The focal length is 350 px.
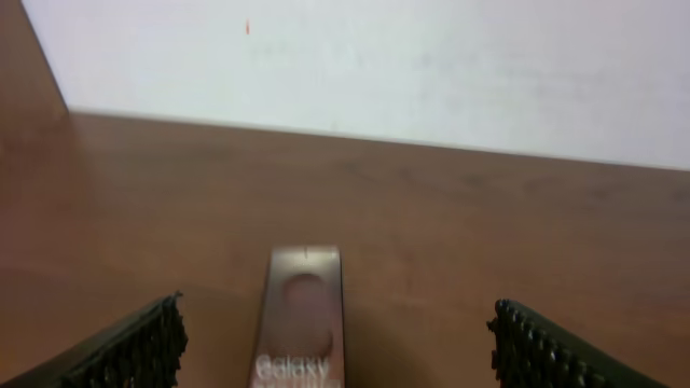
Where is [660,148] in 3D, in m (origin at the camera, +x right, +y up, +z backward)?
(0.553, 0.082, -0.612)

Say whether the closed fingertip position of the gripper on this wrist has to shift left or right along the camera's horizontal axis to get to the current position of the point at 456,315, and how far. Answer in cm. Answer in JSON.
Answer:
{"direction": "right", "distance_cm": 10.9}

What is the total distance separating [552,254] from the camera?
1.390ft

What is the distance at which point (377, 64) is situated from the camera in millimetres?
553

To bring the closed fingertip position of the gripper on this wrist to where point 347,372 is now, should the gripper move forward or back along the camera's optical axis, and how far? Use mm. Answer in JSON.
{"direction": "forward", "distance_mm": 198}

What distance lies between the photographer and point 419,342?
12.58 inches

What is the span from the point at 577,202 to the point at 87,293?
0.627 m

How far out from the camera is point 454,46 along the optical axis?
1.745ft

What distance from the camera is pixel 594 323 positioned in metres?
0.348

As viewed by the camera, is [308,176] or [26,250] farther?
[308,176]

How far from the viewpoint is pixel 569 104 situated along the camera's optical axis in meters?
0.574

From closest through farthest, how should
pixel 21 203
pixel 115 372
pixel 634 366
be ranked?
pixel 115 372, pixel 634 366, pixel 21 203

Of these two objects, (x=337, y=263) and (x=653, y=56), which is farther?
(x=653, y=56)

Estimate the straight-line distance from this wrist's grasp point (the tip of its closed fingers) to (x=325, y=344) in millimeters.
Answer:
234

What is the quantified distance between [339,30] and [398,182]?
0.809 feet

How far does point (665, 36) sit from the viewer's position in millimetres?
507

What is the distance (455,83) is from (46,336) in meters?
0.590

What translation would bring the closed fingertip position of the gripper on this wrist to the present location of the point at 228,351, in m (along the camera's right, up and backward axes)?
(-0.102, -0.101, -0.203)

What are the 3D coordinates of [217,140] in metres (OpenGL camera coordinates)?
(-0.218, 0.090, -0.584)

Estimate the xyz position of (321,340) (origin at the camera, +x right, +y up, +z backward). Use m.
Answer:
(-0.023, -0.129, -0.310)

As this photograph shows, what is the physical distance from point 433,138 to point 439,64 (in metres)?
0.130

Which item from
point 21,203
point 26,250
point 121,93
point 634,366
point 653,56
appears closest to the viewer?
point 634,366

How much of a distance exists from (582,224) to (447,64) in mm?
304

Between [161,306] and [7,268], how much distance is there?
0.400m

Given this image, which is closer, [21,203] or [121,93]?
[21,203]

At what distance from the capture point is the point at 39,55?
56.3cm

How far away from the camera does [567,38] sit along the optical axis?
51.6 cm
